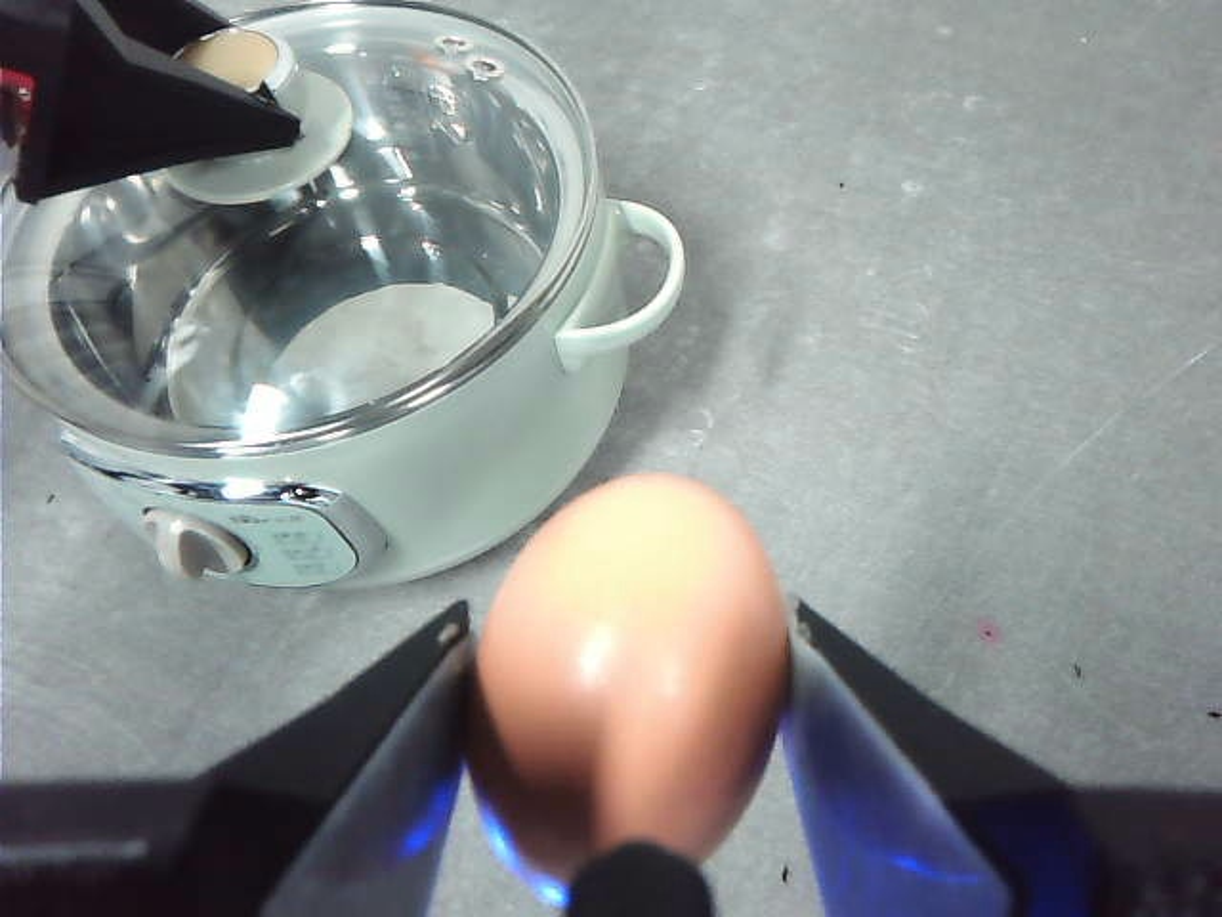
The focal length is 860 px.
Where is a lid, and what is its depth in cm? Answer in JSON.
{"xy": [403, 213], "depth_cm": 44.3}
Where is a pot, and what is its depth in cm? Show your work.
Location: (442, 461)
Edges: (113, 507), (580, 100)
Span in pixels = √((580 − 113)² + (507 − 100)²) = 619 px
Real span ≈ 24.1 cm
Distance from the camera = focal length × real span ÷ span in pixels = 860 × 24.1 ÷ 619 = 33.5 cm
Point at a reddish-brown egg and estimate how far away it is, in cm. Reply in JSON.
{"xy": [631, 652], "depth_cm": 9.9}
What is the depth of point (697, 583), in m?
0.107
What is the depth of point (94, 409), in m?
0.300
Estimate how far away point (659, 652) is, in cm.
9.9
